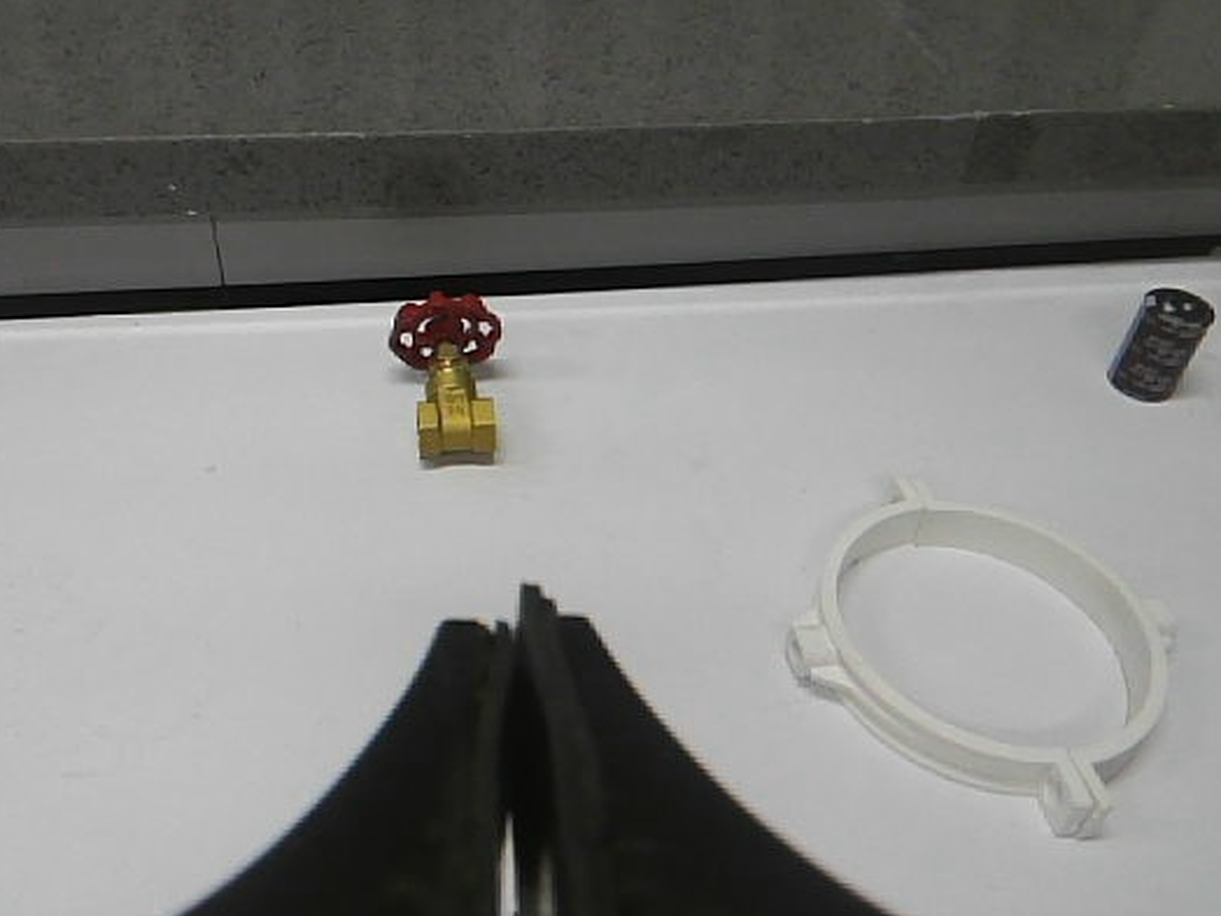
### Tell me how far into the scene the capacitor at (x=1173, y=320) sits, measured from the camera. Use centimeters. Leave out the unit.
51.1

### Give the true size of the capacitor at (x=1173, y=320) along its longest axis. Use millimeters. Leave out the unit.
54

